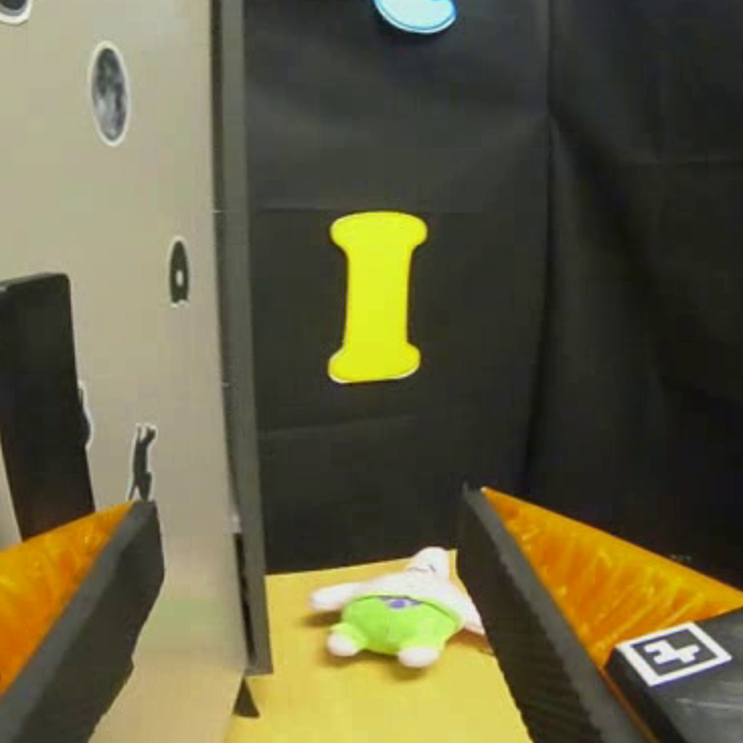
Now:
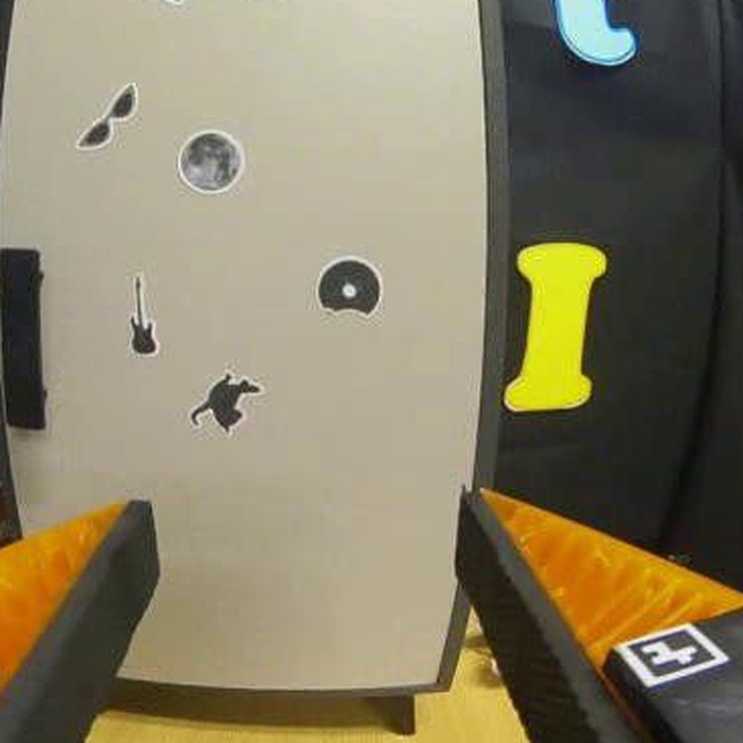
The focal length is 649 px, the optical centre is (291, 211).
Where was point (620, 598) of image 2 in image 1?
on the gripper
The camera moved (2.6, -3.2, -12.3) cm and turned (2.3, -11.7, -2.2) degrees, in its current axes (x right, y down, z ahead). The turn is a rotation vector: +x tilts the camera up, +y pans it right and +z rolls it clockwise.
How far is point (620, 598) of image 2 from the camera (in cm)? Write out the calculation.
Match in image 1: it moves with the camera, so can't triangulate
Estimated depth ≈ 8.4 cm
